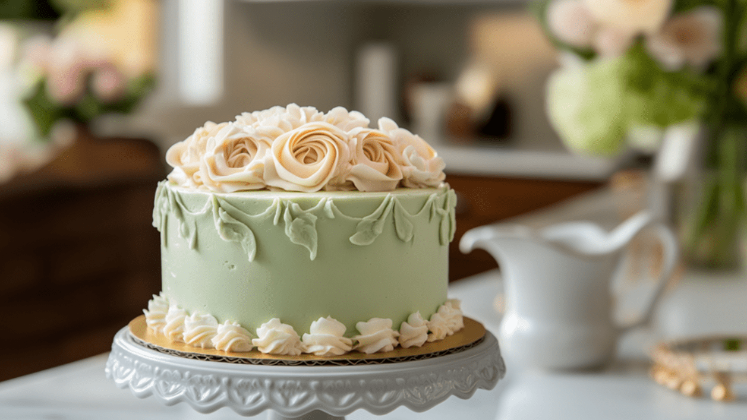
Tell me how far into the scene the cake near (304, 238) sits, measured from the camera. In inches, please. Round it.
approximately 30 in
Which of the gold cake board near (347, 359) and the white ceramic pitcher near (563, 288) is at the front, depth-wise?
the gold cake board
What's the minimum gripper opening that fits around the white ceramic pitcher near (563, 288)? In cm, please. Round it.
approximately 14 cm
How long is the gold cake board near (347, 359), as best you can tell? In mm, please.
approximately 180 mm
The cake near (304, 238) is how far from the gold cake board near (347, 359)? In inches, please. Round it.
approximately 3 in
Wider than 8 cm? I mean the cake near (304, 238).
yep
